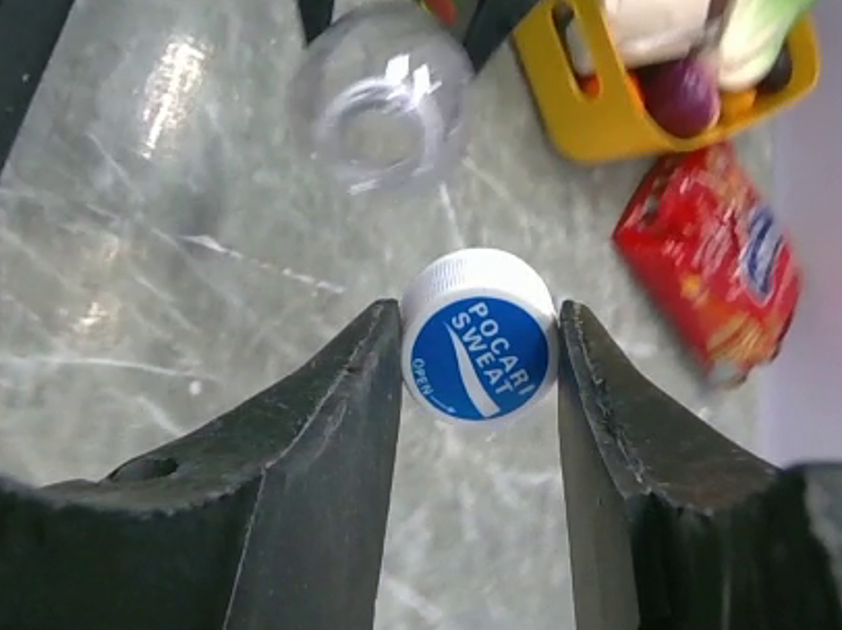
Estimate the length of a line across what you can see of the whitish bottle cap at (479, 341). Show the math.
Physical size: about 3.0 cm
Edges: (479, 249), (479, 421)
Size in pixels = 421 - 249 = 172 px
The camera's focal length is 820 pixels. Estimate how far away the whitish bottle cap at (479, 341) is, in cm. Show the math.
Distance from the camera = focal length * physical size / size in pixels = 820 * 3.0 / 172 = 14.3 cm
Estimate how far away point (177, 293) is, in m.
0.483
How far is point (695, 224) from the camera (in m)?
0.744
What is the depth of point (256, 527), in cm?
6.5
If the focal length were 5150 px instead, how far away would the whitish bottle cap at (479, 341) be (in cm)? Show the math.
Distance from the camera = focal length * physical size / size in pixels = 5150 * 3.0 / 172 = 89.8 cm
